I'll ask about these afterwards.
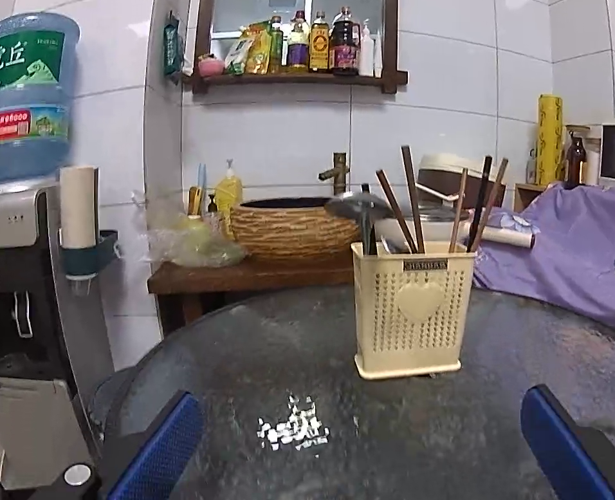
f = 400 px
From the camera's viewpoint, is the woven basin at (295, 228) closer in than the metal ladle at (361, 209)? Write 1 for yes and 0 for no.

0

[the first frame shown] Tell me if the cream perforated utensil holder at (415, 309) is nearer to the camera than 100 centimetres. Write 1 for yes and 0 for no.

1

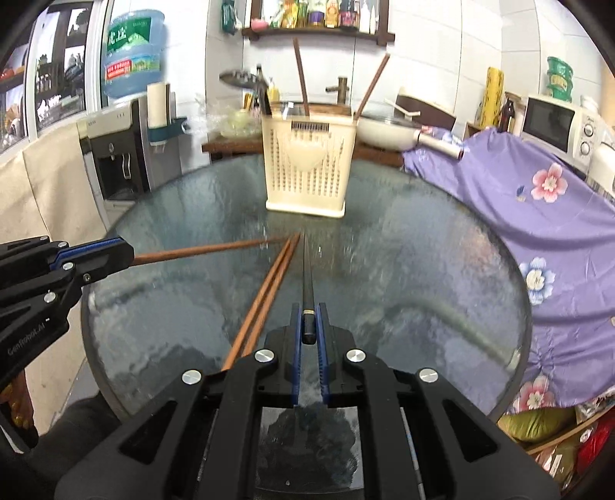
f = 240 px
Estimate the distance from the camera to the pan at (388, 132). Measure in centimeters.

approximately 74.9 centimetres

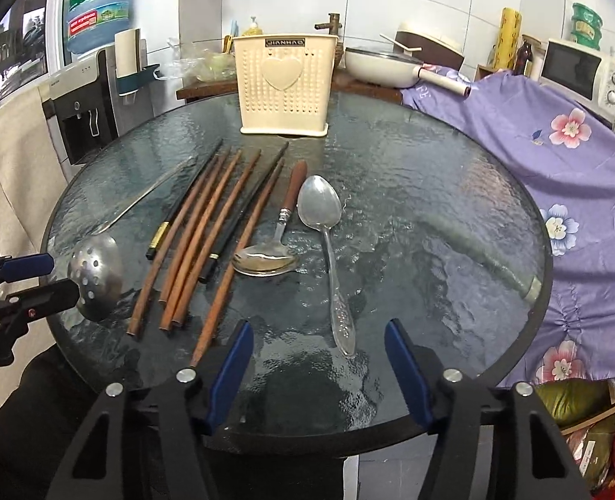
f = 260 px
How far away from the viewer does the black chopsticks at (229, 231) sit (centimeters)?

approximately 21.3 centimetres

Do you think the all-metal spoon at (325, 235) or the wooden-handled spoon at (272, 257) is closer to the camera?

the wooden-handled spoon

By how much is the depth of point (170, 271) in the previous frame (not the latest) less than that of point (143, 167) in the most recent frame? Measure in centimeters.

4.5 centimetres

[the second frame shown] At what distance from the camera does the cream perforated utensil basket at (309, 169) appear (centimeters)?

approximately 34.8 centimetres

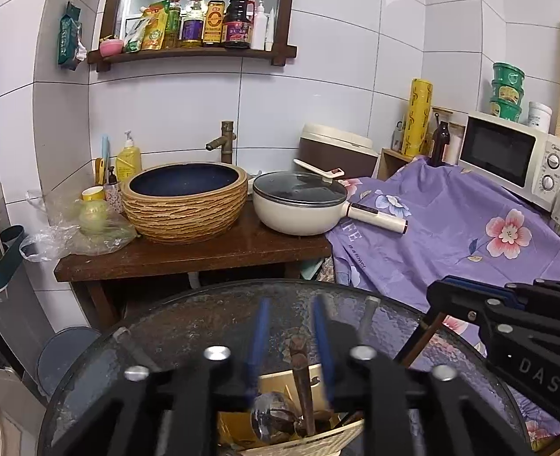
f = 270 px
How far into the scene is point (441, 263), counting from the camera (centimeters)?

approximately 68.3 centimetres

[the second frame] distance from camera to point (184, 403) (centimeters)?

approximately 5.3 centimetres

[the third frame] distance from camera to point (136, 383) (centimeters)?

approximately 12.2 centimetres

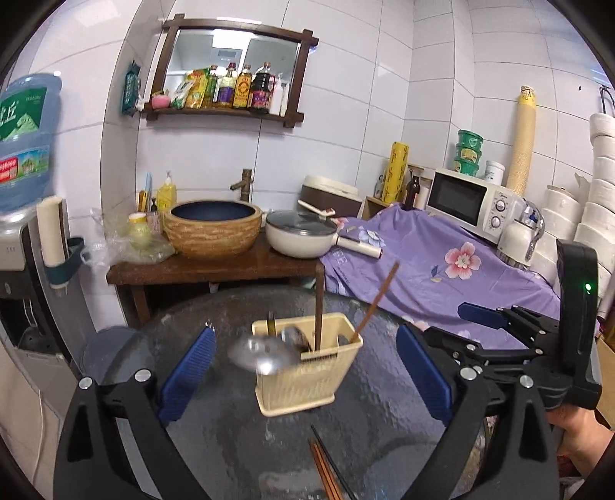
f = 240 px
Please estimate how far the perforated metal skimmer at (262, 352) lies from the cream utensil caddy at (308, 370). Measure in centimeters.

approximately 13.6 centimetres

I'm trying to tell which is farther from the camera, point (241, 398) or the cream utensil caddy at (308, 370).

point (241, 398)

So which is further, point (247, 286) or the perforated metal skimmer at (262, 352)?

point (247, 286)

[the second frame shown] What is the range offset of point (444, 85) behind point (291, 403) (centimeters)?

approximately 83.9 centimetres

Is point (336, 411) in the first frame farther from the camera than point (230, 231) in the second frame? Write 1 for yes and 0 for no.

1

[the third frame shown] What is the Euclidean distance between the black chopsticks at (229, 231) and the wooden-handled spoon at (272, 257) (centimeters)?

approximately 6.0 centimetres

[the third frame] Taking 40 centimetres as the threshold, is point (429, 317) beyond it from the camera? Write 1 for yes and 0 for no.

0

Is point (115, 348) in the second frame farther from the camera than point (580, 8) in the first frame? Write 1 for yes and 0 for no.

0

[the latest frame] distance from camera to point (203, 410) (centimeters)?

approximately 30.8 centimetres

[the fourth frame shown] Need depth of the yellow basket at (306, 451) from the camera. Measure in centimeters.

approximately 18.9 centimetres

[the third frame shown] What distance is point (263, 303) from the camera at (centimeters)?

approximately 17.1 centimetres

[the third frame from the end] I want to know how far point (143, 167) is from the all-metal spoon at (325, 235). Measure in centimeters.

approximately 29.0 centimetres

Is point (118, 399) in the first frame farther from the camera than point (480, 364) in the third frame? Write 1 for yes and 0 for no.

1

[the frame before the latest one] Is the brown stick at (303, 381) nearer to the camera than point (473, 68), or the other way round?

the brown stick at (303, 381)

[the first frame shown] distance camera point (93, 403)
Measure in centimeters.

approximately 83.4 centimetres

